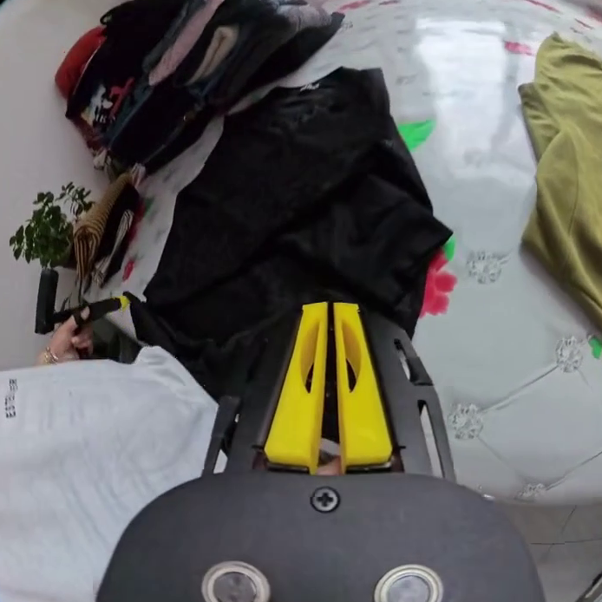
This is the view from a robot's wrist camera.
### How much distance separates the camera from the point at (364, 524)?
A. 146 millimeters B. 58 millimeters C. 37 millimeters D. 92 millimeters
C.

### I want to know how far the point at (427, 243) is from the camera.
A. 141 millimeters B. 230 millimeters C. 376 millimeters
B.

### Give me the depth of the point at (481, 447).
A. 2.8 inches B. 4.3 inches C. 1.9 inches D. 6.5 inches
D.

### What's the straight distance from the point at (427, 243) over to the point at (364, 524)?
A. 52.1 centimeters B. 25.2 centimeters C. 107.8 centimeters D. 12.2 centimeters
B.

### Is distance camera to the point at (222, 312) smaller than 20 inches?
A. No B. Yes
B.

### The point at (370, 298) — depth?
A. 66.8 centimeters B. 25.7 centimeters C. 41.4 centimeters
B.

